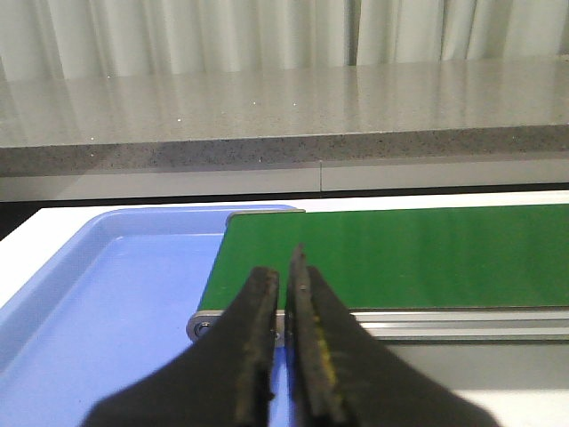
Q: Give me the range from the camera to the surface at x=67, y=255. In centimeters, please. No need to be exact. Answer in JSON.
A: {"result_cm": 45}
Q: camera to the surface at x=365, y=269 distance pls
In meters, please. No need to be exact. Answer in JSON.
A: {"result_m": 0.34}
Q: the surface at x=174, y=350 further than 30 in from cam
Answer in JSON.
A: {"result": false}
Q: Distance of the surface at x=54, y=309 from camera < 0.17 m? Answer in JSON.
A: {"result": false}
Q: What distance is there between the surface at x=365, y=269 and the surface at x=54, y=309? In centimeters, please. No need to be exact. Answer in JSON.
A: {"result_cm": 30}
